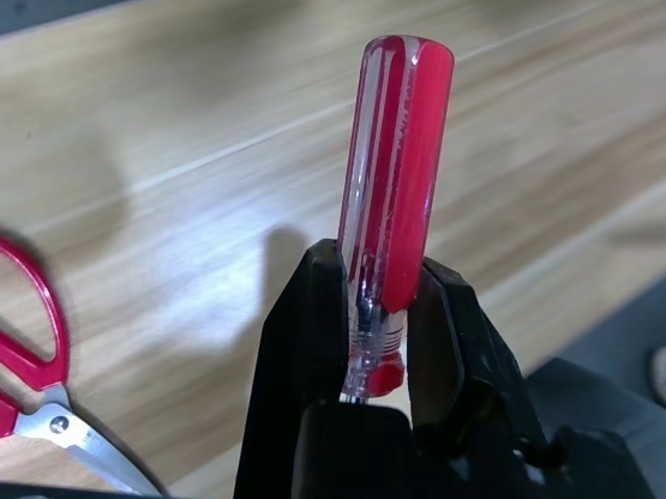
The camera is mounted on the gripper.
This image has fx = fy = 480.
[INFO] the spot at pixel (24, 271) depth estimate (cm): 24
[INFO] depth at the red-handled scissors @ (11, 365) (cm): 22
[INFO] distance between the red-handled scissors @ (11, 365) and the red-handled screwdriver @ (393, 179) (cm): 21
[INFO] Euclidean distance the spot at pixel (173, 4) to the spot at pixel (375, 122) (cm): 22
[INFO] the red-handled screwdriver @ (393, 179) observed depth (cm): 10
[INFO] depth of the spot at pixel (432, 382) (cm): 9
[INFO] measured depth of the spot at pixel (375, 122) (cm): 10
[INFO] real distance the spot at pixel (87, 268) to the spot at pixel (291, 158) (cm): 12
